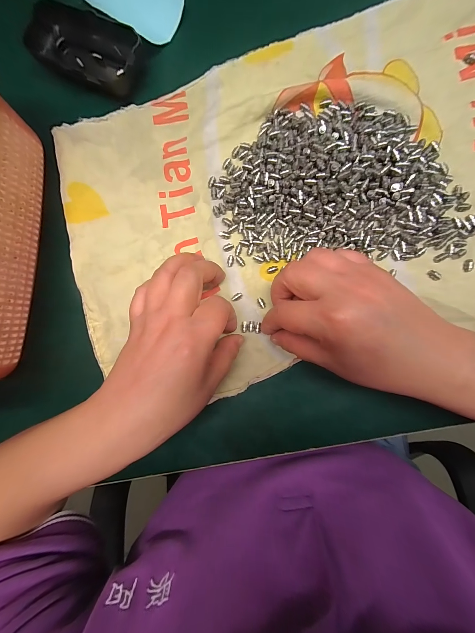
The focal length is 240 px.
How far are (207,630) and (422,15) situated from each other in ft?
1.59

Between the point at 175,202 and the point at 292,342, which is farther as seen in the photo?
the point at 175,202

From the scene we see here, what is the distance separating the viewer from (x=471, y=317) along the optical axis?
0.20 metres

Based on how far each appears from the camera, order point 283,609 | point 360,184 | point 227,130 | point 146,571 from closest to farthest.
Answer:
point 283,609
point 146,571
point 360,184
point 227,130

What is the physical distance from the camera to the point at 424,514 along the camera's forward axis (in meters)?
0.18

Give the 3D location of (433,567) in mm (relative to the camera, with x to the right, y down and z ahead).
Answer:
(127, 162, 157)

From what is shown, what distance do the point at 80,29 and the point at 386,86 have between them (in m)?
0.29

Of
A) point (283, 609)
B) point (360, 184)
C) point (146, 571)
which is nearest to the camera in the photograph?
point (283, 609)

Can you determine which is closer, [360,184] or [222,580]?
[222,580]

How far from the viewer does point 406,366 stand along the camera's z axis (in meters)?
0.14

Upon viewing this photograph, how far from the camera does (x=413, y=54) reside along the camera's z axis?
0.705 ft

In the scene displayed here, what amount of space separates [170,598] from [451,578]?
175 mm

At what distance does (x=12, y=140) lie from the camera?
19.6 cm

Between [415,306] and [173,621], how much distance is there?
0.24 metres

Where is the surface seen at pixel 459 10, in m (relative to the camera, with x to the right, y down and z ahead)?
(0.194, -0.268, 0.213)

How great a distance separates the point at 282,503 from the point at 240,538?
0.04 meters

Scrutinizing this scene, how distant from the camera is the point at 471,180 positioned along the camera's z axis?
0.21 metres

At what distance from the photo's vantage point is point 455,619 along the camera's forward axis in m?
0.14

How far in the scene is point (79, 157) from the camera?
0.782 feet

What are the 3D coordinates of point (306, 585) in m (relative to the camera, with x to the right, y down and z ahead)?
(0.043, 0.167, 0.151)

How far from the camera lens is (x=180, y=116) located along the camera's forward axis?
23.5cm

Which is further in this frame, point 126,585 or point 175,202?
point 175,202

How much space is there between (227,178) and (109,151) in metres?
0.12
